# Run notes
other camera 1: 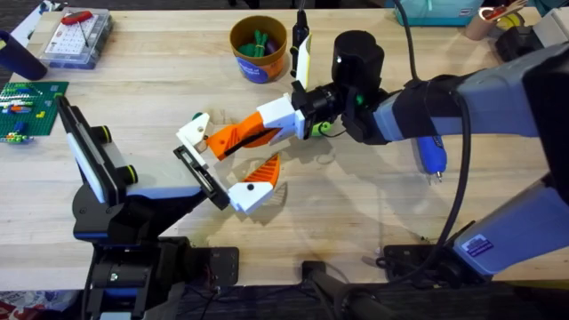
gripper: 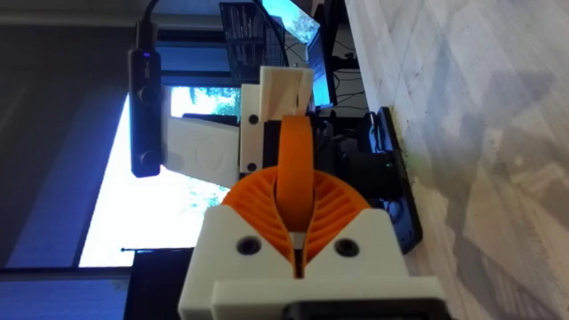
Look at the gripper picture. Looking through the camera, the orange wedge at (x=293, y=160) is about 0.149 metres away.
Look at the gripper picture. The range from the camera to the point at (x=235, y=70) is 1.911 metres.
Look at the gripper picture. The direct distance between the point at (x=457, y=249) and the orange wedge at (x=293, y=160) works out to 0.228 metres.
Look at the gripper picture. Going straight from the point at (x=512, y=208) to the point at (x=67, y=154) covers 2.861 metres.
